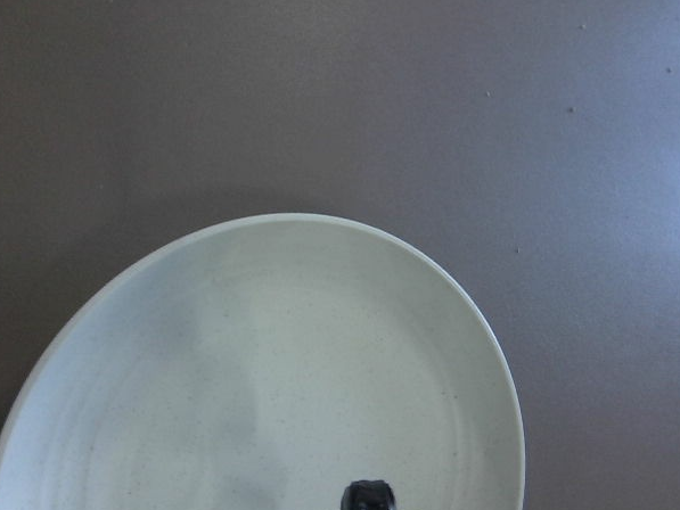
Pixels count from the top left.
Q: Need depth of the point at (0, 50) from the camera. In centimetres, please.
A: 18.1 centimetres
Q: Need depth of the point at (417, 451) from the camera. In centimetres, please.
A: 23.5 centimetres
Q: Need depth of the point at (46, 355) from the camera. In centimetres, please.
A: 15.5 centimetres
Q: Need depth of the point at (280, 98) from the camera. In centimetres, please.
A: 22.6 centimetres
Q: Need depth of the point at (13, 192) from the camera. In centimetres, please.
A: 17.9 centimetres
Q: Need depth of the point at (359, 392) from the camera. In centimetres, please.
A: 22.5 centimetres
